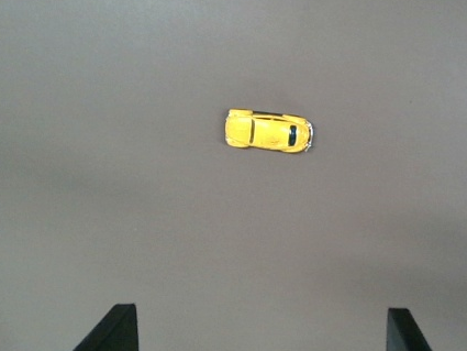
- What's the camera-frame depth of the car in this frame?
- 20.3 in or so.
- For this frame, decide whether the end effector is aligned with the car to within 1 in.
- no
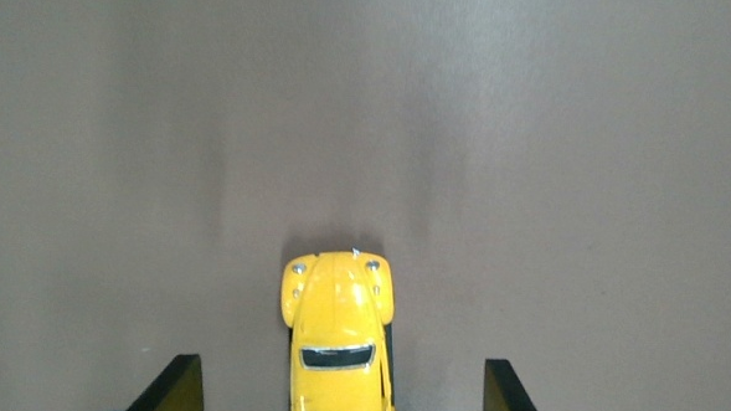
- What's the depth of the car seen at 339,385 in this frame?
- 7.3 in or so.
